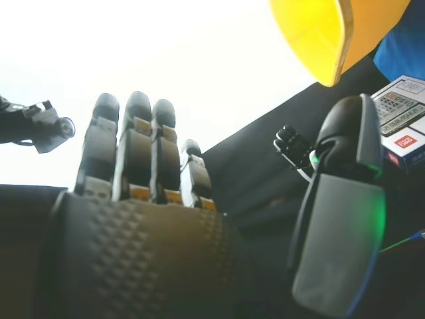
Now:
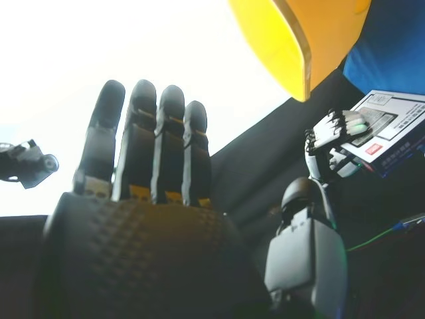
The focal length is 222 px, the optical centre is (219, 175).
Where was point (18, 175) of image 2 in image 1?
[32, 138]
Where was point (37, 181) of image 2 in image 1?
[52, 146]
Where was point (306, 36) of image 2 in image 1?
[351, 8]
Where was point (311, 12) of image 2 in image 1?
out of view
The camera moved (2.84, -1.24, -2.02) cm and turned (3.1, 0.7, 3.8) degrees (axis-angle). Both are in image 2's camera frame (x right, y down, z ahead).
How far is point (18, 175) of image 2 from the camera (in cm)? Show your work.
Match in image 1: (32, 138)
Lens distortion: too large to triangulate
Depth ≈ 22.3 cm
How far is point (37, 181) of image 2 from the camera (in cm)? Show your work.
Match in image 1: (52, 146)
Lens distortion: too large to triangulate
Depth ≈ 23.2 cm
